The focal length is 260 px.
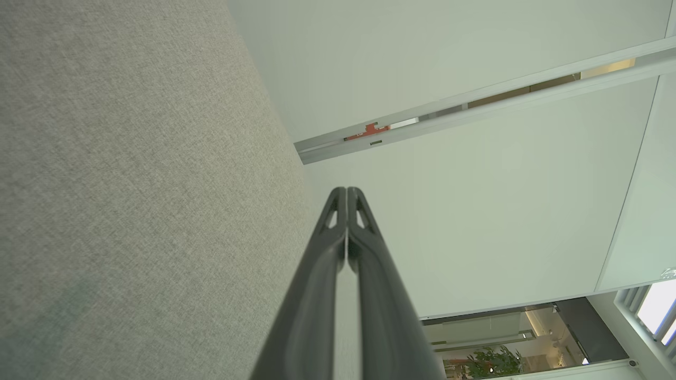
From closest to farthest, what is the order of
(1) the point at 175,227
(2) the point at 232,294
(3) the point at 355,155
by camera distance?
(1) the point at 175,227, (2) the point at 232,294, (3) the point at 355,155

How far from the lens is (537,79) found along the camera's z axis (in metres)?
0.634

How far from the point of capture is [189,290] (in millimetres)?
185

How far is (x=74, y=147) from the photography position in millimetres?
137

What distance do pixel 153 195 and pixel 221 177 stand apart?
69mm

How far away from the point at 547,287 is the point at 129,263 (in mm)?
1390

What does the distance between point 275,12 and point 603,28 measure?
2.513 feet

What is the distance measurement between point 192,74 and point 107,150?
4.62 inches

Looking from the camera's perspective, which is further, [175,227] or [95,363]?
[175,227]

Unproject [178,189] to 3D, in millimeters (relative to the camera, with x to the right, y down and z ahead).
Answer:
(-120, 7, 194)

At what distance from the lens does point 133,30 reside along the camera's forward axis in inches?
7.41

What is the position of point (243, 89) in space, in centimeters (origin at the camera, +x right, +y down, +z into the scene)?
(-11.6, -11.4, 32.0)

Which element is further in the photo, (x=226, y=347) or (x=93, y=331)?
(x=226, y=347)

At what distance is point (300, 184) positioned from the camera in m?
0.414

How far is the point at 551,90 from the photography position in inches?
25.50

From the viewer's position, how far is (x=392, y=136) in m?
0.746

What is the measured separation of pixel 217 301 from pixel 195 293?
23 millimetres

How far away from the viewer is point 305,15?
23.88 inches

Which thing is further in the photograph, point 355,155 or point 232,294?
point 355,155

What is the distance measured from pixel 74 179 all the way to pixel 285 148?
276 millimetres

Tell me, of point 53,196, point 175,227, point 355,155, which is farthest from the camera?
point 355,155

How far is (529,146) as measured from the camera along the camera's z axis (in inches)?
28.56

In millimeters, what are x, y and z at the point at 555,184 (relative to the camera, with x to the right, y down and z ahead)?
(679, 12, 783)
